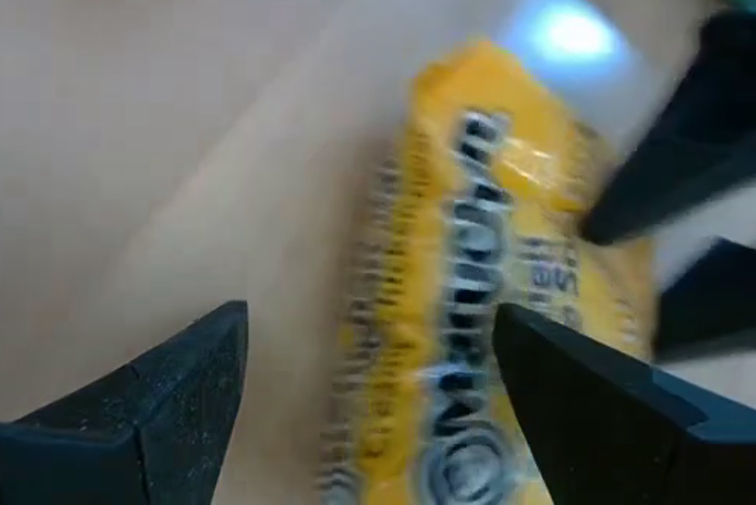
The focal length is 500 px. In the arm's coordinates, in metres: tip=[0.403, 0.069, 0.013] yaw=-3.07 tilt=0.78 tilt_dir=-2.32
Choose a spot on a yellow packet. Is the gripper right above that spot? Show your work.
Yellow packet: pixel (491, 177)
Where the gripper would land: (370, 321)
Error right in the image: about 0.021 m
Error up in the image: about 0.033 m
Image right, in the arm's axes = (cos(yaw), sin(yaw)) = (cos(-3.07), sin(-3.07)) = (-0.997, -0.072)
Image up, in the arm's axes = (-sin(yaw), cos(yaw)) = (0.072, -0.997)
Move = error right * image right + error up * image up = 0.021 * (-0.997, -0.072) + 0.033 * (0.072, -0.997) = (-0.019, -0.034) m
Target = tip + move = (0.403, 0.069) + (-0.019, -0.034) = (0.384, 0.035) m
Length of the move = sqrt((-0.019)^2 + (-0.034)^2) = 0.039 m
Lined up (within 0.02 m)? 0.039 >= 0.02, so no
